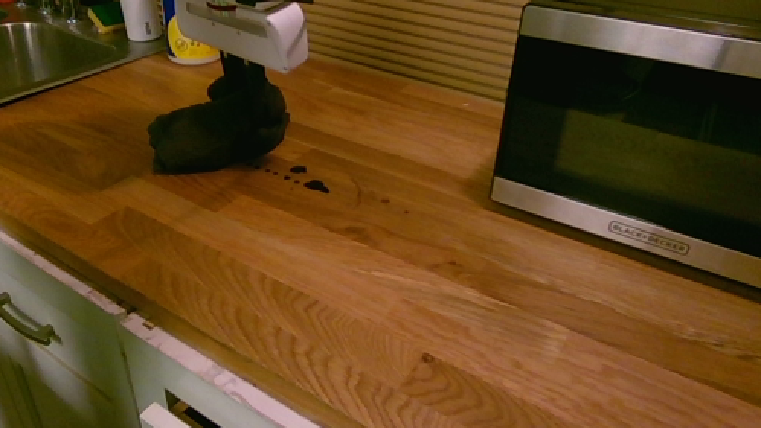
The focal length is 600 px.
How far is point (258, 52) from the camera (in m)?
0.698
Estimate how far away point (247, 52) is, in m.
0.712
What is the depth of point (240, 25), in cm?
70.0
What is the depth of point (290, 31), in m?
0.658
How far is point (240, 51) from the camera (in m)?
0.720
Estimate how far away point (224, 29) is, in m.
0.719
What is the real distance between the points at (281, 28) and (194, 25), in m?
0.161
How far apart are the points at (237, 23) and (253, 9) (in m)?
0.056
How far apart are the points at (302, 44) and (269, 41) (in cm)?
3.8
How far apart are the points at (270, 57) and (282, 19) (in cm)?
5.3
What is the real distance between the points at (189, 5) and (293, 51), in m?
0.168
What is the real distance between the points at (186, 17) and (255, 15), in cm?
14.5
